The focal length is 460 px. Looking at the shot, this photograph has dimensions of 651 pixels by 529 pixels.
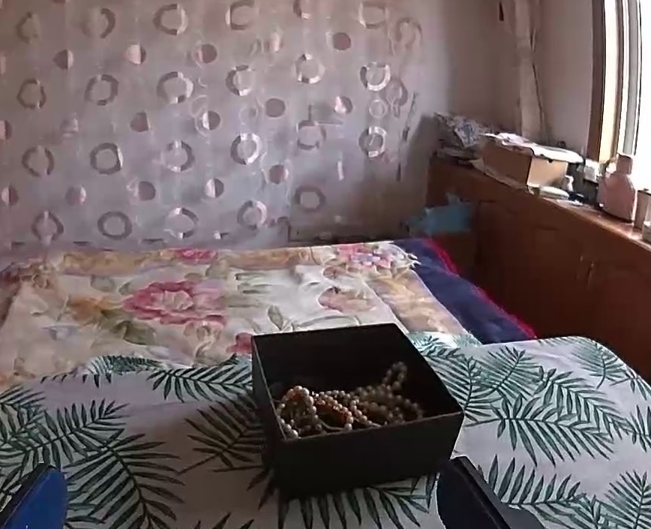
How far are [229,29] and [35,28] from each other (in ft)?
2.843

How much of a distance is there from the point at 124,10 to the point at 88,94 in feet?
1.353

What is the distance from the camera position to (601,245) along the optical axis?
4.465 feet

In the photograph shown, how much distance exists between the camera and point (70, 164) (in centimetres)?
181.0

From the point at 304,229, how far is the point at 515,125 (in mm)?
1186

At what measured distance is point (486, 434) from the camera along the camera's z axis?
35.0 centimetres

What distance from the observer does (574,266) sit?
4.871ft

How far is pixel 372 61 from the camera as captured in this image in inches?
81.43

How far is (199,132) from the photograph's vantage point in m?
1.965

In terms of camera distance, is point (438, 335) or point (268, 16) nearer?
point (438, 335)

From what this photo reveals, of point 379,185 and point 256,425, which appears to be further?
point 379,185

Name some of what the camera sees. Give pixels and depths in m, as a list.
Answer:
- open square black box [356, 407]: 0.338 m
- floral bedspread [180, 298]: 1.178 m

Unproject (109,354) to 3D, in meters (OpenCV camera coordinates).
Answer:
(-0.451, 0.182, 0.878)

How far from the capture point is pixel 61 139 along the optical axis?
5.770ft

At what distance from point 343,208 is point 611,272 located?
1316mm

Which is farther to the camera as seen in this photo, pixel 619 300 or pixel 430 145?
pixel 430 145

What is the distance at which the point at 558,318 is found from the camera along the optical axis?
5.126ft

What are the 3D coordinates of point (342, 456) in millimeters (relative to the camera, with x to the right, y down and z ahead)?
(13, 119, 271)
